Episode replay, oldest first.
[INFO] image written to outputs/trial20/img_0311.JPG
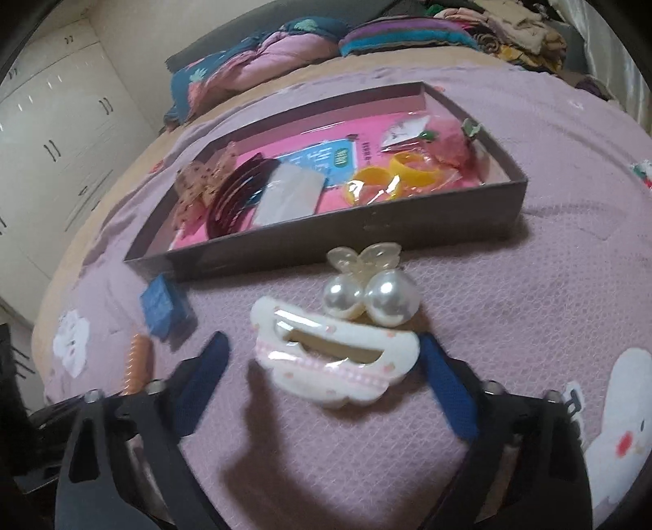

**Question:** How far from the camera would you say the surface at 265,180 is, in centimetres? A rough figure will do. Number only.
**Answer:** 21

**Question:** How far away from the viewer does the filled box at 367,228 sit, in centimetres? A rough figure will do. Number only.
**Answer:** 12

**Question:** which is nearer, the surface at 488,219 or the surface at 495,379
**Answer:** surface at 495,379

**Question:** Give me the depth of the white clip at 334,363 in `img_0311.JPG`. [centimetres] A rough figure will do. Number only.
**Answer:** 9

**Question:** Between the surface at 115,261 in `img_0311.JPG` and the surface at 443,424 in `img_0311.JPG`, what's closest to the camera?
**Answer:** surface at 443,424 in `img_0311.JPG`

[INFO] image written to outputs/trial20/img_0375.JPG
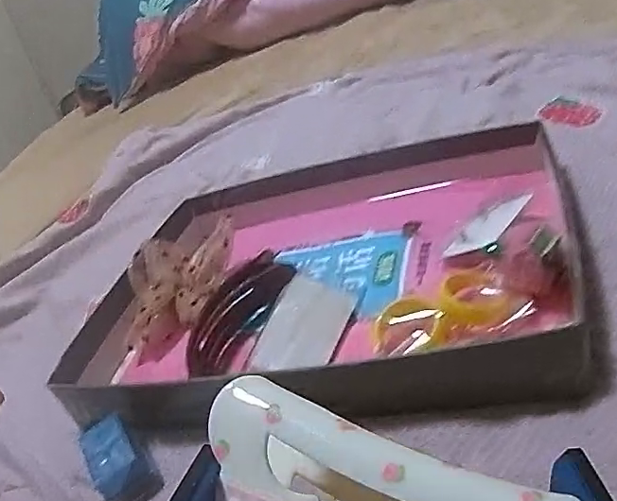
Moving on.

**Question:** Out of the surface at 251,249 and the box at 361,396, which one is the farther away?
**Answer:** surface at 251,249

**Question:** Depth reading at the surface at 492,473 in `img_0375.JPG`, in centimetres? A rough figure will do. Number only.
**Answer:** 21

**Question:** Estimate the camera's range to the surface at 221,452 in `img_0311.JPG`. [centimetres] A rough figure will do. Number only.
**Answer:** 10

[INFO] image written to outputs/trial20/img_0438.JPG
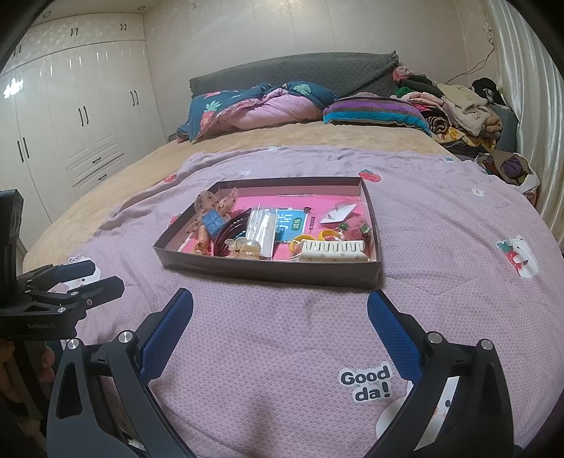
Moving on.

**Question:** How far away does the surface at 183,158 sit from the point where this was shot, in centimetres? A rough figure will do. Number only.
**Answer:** 94

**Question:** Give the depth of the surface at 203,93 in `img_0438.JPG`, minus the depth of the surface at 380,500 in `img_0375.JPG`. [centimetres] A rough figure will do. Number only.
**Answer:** 180

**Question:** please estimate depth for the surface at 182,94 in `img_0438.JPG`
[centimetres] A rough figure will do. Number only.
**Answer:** 209

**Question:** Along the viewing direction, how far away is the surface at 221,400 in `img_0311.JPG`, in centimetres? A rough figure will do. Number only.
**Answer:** 12

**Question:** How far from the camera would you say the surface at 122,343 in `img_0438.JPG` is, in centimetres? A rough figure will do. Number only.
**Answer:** 6

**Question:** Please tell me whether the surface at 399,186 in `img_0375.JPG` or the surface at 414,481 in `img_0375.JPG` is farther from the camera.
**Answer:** surface at 399,186 in `img_0375.JPG`

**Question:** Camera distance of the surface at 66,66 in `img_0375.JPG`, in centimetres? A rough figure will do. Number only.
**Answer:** 272

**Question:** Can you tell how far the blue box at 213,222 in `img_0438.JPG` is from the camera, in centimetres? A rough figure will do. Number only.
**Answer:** 32

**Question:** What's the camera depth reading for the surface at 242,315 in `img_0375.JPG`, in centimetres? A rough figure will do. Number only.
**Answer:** 35

